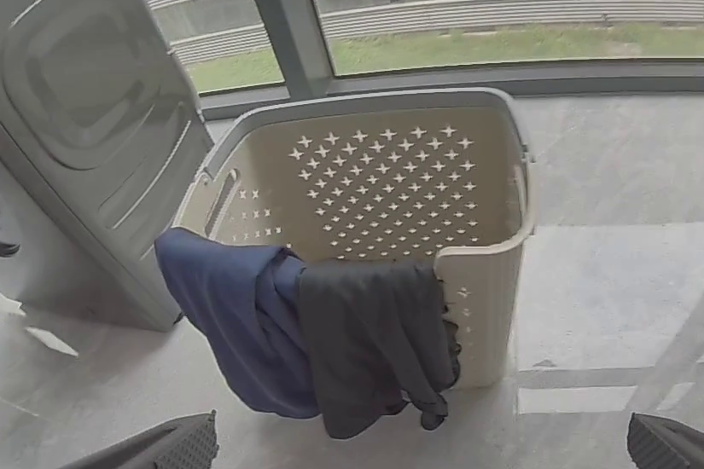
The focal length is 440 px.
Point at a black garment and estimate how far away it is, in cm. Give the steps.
Pixel: (378, 335)
Edge pixels: (308, 352), (455, 336)
Apparent size = √((455 − 308)² + (352 − 336)²) = 148 px
Physical size ≈ 15.0 cm
Distance = focal length × physical size ÷ apparent size = 440 × 15.0 ÷ 148 = 44.6 cm
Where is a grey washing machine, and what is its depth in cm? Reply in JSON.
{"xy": [37, 167], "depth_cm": 48.7}
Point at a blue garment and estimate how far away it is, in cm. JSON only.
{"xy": [235, 294], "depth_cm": 39.4}
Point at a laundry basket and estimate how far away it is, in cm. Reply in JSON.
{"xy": [372, 176], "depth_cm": 64.7}
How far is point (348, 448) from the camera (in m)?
0.583
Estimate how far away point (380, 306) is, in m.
0.394
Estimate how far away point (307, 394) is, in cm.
51.1
